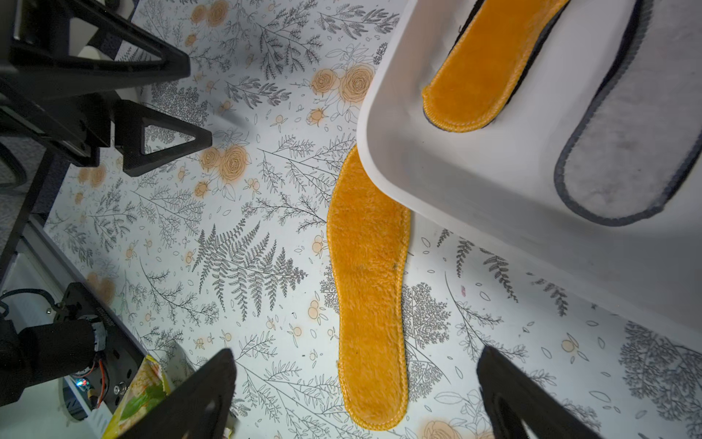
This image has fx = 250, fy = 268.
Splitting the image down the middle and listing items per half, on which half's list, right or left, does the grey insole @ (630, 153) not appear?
Left
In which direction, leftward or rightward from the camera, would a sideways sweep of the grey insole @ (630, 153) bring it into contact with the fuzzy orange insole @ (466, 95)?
Leftward
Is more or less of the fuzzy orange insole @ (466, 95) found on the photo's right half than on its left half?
More
